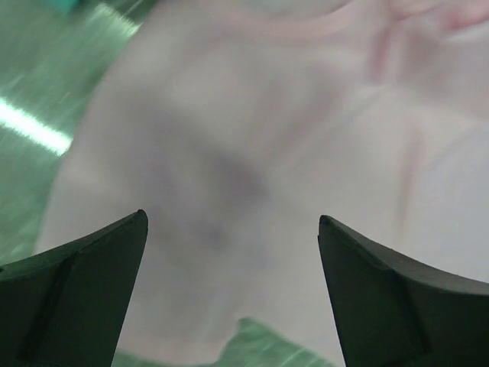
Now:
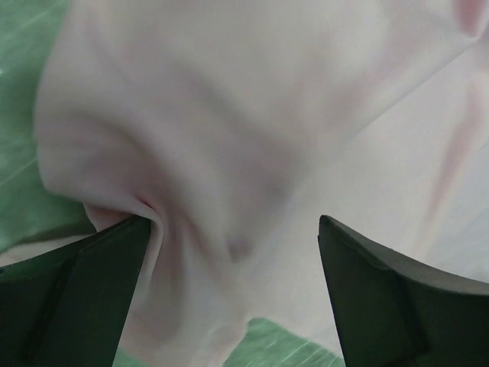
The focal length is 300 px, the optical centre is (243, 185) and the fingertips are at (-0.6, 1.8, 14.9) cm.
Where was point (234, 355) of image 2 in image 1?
[229, 353]
